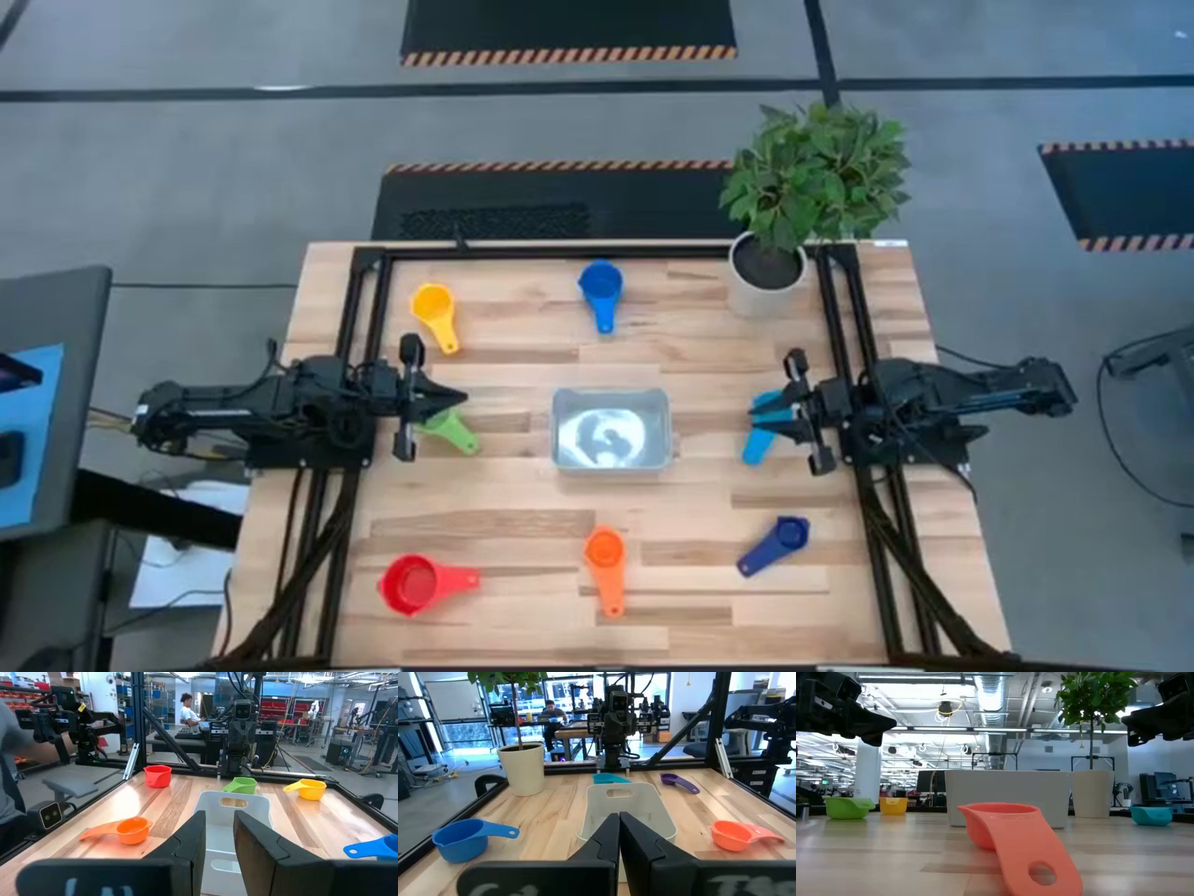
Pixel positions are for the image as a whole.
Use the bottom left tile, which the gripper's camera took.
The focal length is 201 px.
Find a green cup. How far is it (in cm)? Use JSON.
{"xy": [239, 785], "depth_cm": 59.7}
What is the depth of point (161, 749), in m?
1.09
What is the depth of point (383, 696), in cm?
387.5
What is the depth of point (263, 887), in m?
0.07
